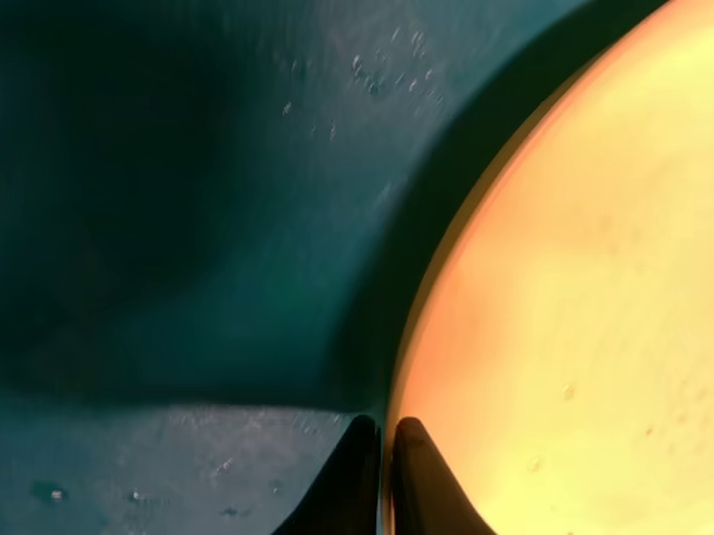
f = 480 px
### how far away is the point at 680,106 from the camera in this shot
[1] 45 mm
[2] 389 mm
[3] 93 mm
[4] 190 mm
[3] 93 mm

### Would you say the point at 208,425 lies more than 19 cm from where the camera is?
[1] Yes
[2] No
[2] No

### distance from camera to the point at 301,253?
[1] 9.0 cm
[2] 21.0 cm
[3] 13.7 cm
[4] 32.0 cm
[1] 9.0 cm

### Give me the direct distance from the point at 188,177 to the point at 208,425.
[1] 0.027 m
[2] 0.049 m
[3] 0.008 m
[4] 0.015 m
[2] 0.049 m

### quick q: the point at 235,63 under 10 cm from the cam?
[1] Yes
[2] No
[1] Yes

